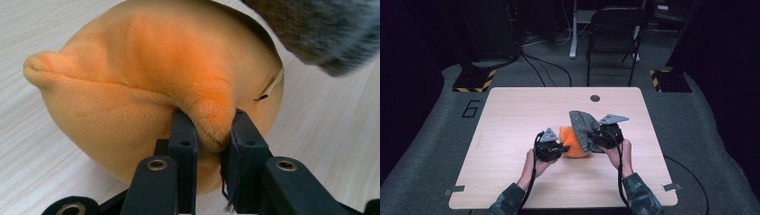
Q1. distance from camera to the orange plush at (x=161, y=74)? Use a full sentence.
A1. Looking through the camera, the orange plush at (x=161, y=74) is about 3.8 inches away.

Q2. Looking at this photo, what's the depth of the spot at pixel (x=88, y=52)? Use a full sentence.
A2. The distance between the camera and the spot at pixel (x=88, y=52) comes out to 4.1 inches.

Q3. Would the spot at pixel (x=22, y=1) be farther from the viewpoint than the spot at pixel (x=27, y=158)?
A3. Yes.

Q4. Distance from camera: which is greater, the spot at pixel (x=148, y=36) or the spot at pixel (x=51, y=138)? Use a full sentence.
A4. For the spot at pixel (x=148, y=36) versus the spot at pixel (x=51, y=138), the deeper object is the spot at pixel (x=51, y=138).

Q5. What depth does the camera see the spot at pixel (x=98, y=83) at? Use a full sentence.
A5. The depth of the spot at pixel (x=98, y=83) is 4.0 inches.

